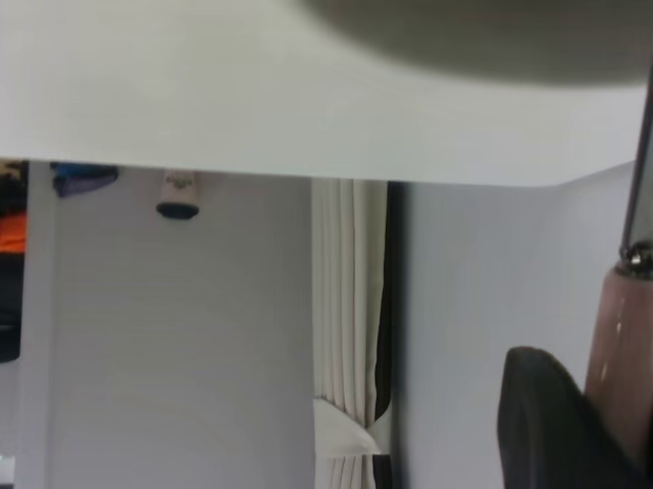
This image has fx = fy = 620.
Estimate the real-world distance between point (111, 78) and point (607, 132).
~29.2 centimetres
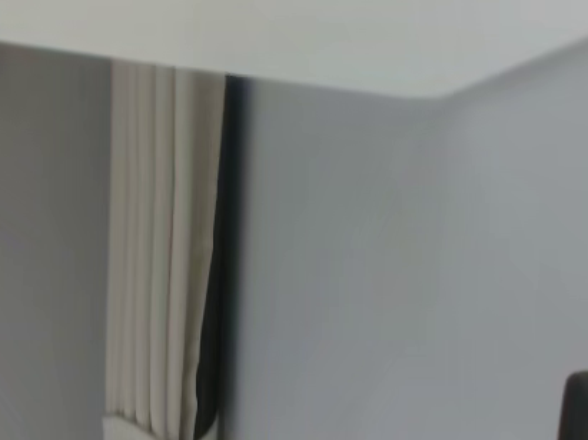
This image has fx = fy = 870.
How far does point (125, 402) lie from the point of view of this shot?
~108.7 centimetres
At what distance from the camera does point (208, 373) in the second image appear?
~106.3 centimetres
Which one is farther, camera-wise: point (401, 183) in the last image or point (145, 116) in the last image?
point (145, 116) in the last image
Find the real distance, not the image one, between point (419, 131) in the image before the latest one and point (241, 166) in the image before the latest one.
~16.8 centimetres
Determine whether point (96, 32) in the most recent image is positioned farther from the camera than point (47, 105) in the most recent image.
no
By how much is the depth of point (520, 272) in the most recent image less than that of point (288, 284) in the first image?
78.0 centimetres
